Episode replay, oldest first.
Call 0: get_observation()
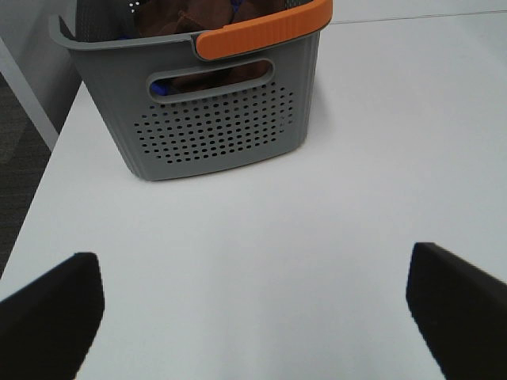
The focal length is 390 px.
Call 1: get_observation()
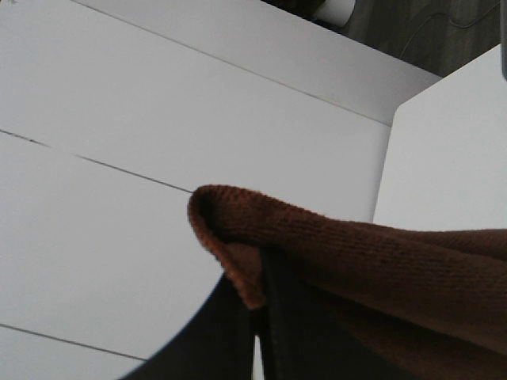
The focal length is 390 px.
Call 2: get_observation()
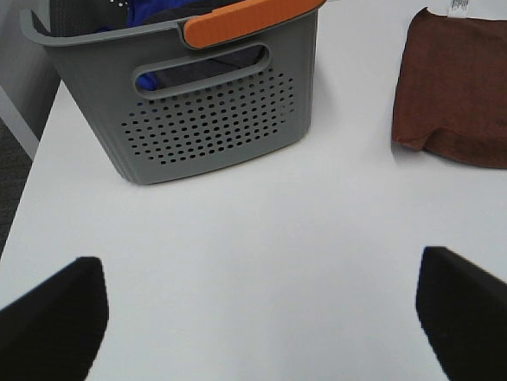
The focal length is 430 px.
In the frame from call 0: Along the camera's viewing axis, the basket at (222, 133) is 431 mm out.
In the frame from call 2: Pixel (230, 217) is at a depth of 442 mm.
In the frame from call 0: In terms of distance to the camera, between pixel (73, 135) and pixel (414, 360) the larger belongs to pixel (73, 135).
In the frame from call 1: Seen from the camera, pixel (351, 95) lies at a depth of 1286 mm.
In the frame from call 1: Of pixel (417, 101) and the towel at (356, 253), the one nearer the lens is the towel at (356, 253).
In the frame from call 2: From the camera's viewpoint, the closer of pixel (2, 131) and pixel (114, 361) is pixel (114, 361).
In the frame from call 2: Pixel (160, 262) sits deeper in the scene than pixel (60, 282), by 317 mm.
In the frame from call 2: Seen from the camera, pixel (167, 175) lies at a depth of 466 mm.
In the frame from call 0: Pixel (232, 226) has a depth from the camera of 430 mm.
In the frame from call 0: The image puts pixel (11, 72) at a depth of 527 mm.
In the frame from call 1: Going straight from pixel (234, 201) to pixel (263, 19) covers 1307 mm.
